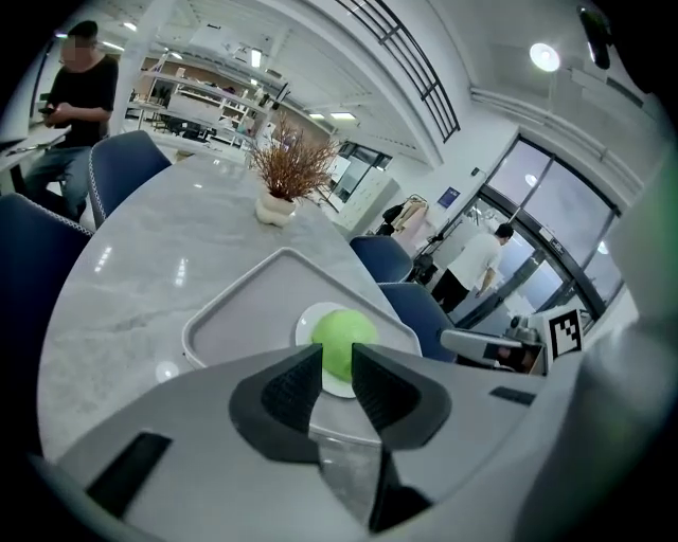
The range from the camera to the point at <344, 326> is 0.2 m.
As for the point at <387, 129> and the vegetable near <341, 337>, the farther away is the point at <387, 129>.
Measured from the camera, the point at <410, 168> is 3.5 m away.
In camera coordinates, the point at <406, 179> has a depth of 3.6 m.
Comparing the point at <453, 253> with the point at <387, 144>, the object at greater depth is the point at <387, 144>.
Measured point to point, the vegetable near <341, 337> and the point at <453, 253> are 3.7 m apart.
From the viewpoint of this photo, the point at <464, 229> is 2.8 m away.
